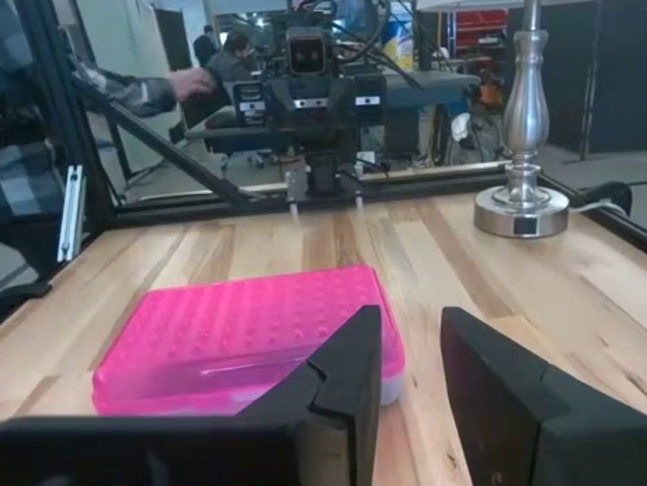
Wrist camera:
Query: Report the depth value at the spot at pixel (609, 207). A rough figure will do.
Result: Estimated at 58 cm.
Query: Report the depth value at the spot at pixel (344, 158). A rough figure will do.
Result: Estimated at 76 cm.
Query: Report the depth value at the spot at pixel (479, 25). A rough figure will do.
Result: Estimated at 376 cm.
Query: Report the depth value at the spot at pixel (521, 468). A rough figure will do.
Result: Estimated at 6 cm.
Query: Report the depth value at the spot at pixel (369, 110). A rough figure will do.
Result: Estimated at 58 cm.
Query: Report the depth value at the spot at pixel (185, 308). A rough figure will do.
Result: Estimated at 37 cm.
